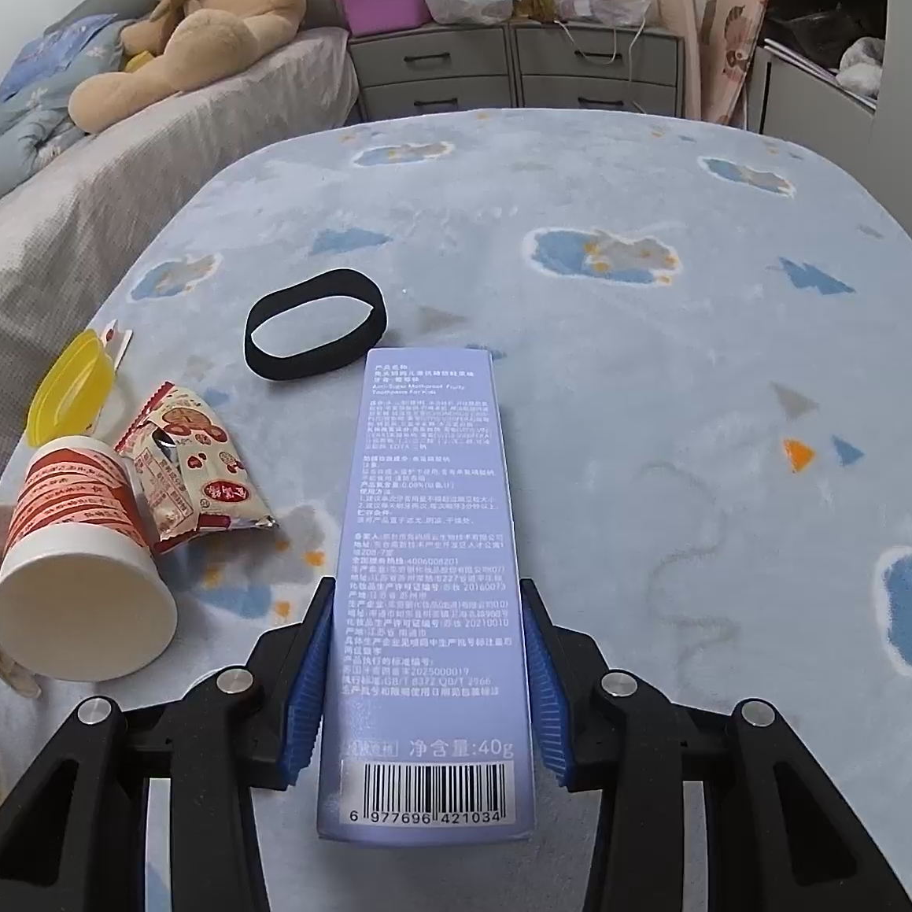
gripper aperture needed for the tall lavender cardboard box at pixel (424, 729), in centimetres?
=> roughly 4.3 centimetres
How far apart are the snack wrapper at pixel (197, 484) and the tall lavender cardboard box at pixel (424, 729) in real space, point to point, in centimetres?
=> roughly 11.7 centimetres
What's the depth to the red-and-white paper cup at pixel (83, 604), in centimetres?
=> roughly 12.3 centimetres
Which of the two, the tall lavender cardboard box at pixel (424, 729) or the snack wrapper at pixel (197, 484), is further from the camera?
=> the snack wrapper
